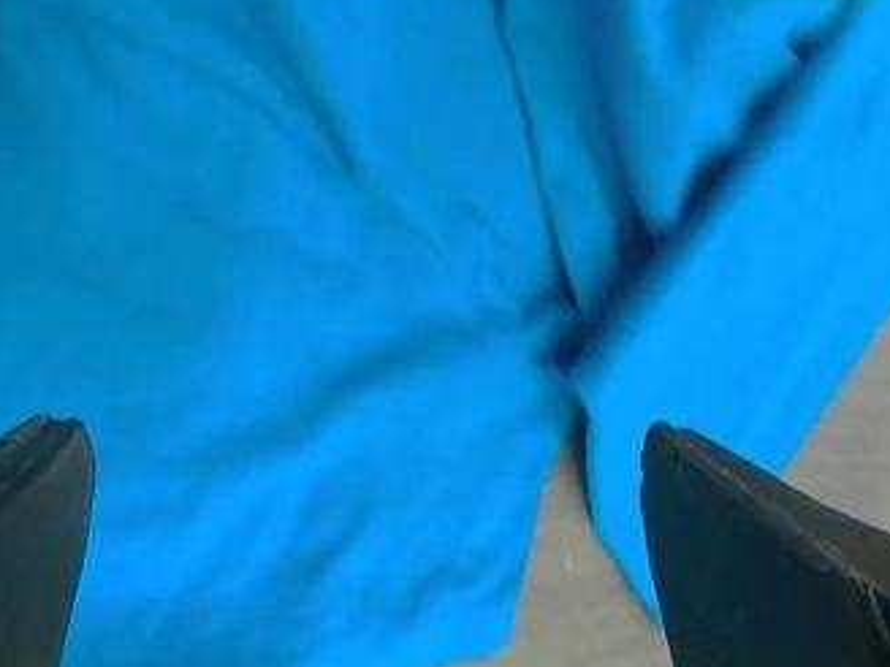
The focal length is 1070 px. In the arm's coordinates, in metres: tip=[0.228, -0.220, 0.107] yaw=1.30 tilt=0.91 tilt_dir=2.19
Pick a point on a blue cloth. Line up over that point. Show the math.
Blue cloth: at (370, 131)
Spot straight below the gripper: (90, 340)
Gap right in the picture ~ 0.063 m
Gap up in the picture ~ 0.040 m
Picture right, in the arm's axes = (cos(yaw), sin(yaw)) = (cos(1.30), sin(1.30)) = (0.267, 0.964)
Picture up, in the arm's axes = (-sin(yaw), cos(yaw)) = (-0.964, 0.267)
Move = gap right * picture right + gap up * picture up = 0.063 * (0.267, 0.964) + 0.040 * (-0.964, 0.267) = (-0.022, 0.071) m
New position = tip + move = (0.228, -0.220) + (-0.022, 0.071) = (0.206, -0.149) m
Length of the move = sqrt((-0.022)**2 + 0.071**2) = 0.074 m
Lined up to begin with (within 0.02 m)? 0.074 >= 0.02, so no
